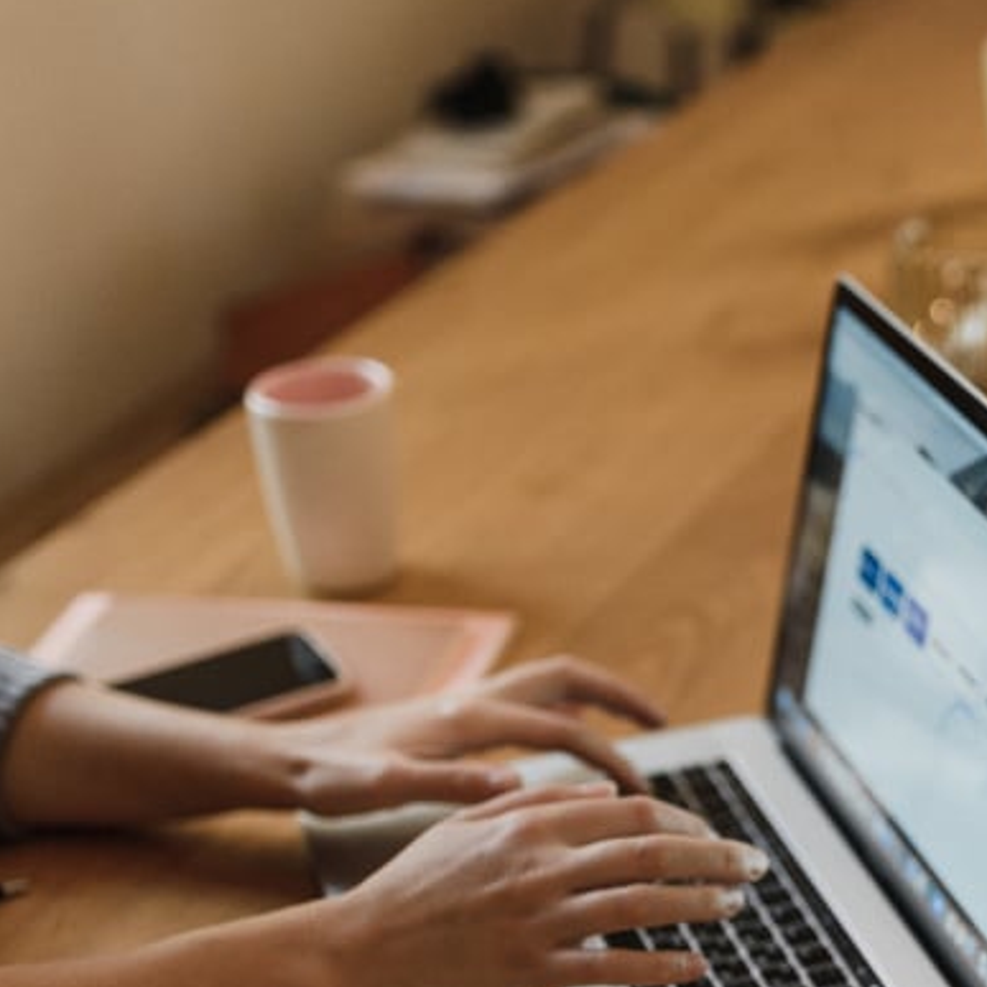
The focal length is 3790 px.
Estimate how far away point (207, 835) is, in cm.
134.5
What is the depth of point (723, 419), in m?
1.667
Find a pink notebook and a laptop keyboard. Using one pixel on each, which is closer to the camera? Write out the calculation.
Pink notebook: at (332, 623), depth: about 149.5 cm
Laptop keyboard: at (758, 952), depth: about 120.3 cm
Comparison: 120.3 < 149.5
Answer: laptop keyboard
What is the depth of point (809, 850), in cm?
124.8
